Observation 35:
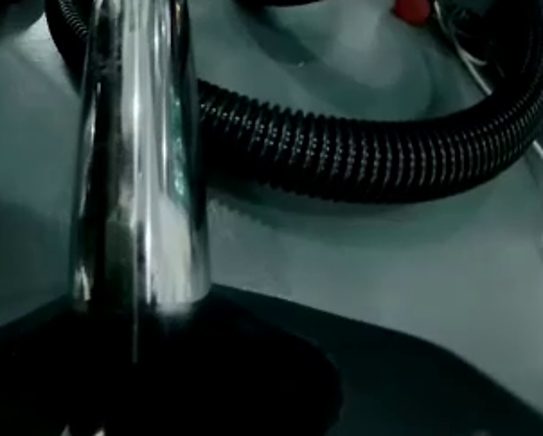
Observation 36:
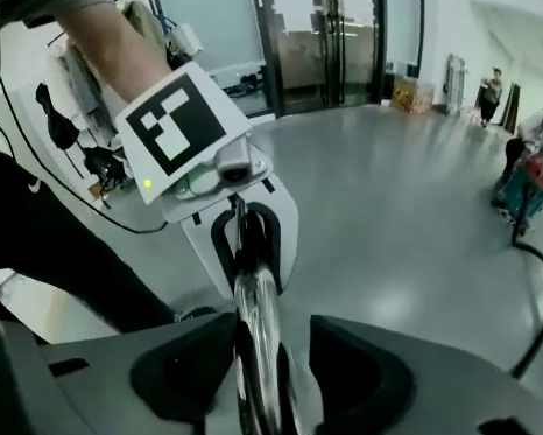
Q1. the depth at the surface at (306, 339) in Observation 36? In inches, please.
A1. About 19.7 in.

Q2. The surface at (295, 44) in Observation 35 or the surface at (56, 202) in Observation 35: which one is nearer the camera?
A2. The surface at (56, 202) in Observation 35.

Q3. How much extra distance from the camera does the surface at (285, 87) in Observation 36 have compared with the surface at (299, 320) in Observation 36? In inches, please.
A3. About 54.6 in.

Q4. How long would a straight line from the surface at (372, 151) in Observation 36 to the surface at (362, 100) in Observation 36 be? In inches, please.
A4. About 66.1 in.

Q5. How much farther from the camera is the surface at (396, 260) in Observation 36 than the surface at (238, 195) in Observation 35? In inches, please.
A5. 18.9 in.

